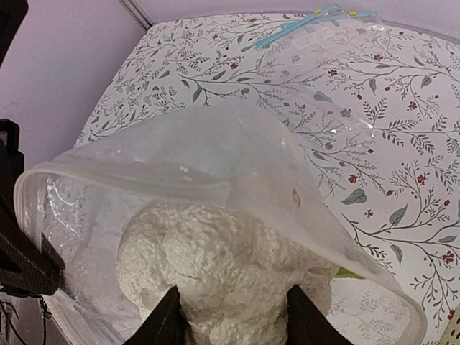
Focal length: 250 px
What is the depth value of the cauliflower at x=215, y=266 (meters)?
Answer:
~0.078 meters
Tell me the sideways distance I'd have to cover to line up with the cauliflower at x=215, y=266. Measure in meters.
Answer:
left 0.006 meters
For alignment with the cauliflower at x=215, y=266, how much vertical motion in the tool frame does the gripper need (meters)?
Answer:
up 0.025 meters
